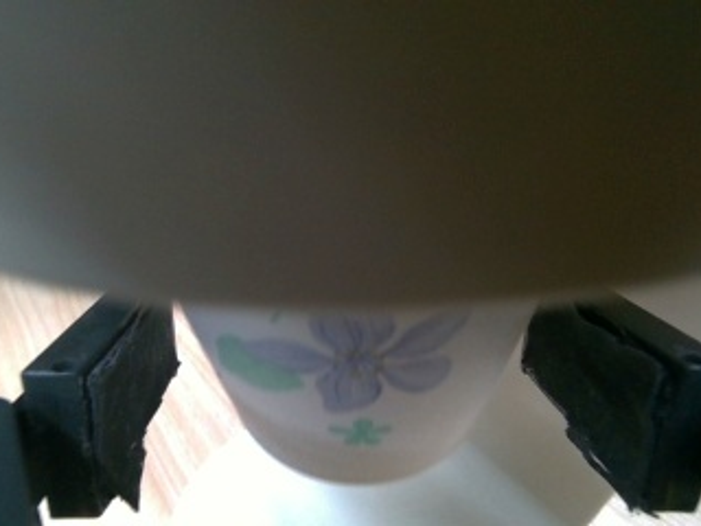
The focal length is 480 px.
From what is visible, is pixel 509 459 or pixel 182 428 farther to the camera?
pixel 182 428

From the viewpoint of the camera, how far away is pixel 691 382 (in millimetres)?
66

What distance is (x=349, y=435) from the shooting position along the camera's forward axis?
6.7 centimetres

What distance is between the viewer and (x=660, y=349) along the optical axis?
70 millimetres

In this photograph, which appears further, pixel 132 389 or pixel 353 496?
pixel 353 496

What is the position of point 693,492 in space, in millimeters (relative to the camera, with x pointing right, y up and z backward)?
(47, -32, -71)

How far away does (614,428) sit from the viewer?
75 millimetres

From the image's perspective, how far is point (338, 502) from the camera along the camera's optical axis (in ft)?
0.543

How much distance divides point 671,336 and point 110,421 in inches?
3.26

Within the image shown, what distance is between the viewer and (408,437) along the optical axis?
69 mm

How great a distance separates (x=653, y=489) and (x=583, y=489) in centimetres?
7.3

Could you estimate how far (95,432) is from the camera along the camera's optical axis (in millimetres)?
63

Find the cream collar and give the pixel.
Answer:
[305, 141]

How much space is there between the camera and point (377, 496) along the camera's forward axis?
0.167 meters

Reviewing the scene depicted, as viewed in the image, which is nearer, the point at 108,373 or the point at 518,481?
the point at 108,373

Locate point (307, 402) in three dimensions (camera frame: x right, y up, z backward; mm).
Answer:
(-6, -18, -63)

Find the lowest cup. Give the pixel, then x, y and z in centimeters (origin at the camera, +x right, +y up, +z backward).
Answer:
[360,428], at (0.1, -2.3, -6.6)

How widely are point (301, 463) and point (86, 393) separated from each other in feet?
0.113

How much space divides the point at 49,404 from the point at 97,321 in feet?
0.055
